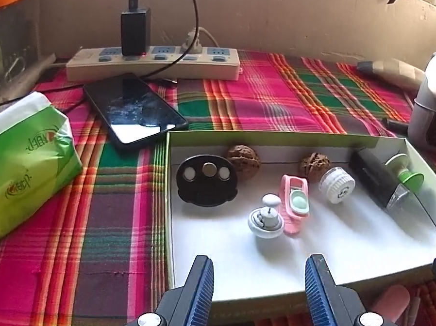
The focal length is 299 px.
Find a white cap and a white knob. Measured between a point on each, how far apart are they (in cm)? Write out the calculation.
White cap: at (337, 187), depth: about 23.4 cm
White knob: at (266, 222), depth: about 20.2 cm
Offset across the image: about 6.2 cm
Depth offset = 23.4 - 20.2 = 3.2 cm
Total distance = sqrt(offset across the image^2 + depth offset^2) = sqrt(6.2^2 + 3.2^2) = 7.0 cm
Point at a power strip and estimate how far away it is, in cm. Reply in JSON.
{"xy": [157, 62], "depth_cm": 36.5}
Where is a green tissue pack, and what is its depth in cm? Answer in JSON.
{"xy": [2, 168], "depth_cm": 16.5}
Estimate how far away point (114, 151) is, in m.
0.254
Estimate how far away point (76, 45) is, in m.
0.439
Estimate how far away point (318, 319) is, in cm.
9.2
